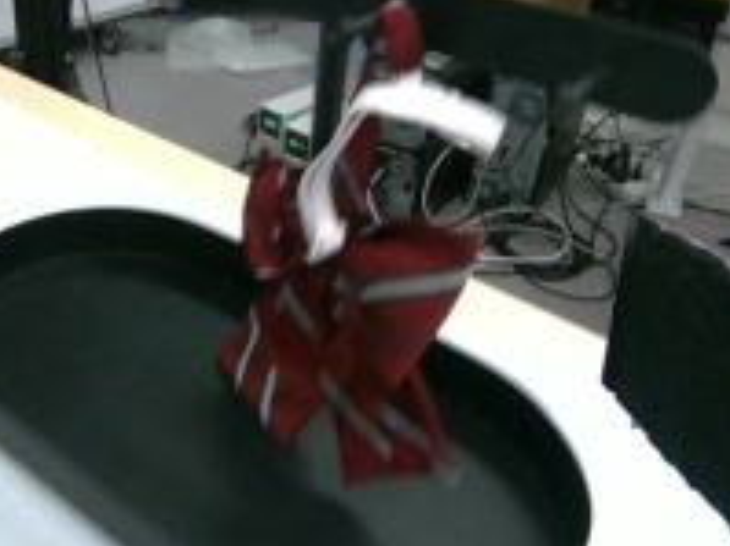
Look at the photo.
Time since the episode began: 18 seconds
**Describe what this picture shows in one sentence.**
A bunched-up dark red fabric item with grey stripes and a white strap hangs over a black oval tray on a pale table, with cables and electronic equipment on the floor behind.

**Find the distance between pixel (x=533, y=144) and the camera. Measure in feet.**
5.7

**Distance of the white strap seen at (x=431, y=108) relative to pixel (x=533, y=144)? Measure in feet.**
5.1

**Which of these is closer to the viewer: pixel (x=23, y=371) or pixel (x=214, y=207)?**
pixel (x=23, y=371)

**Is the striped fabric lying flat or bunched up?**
It is bunched up.

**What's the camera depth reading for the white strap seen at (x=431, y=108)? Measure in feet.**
0.8

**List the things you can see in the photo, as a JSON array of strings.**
["red striped fabric", "white strap", "black oval tray", "table", "cables", "electronic equipment", "clear plastic sheet or bag"]

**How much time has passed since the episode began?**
18 seconds have passed since the episode began.

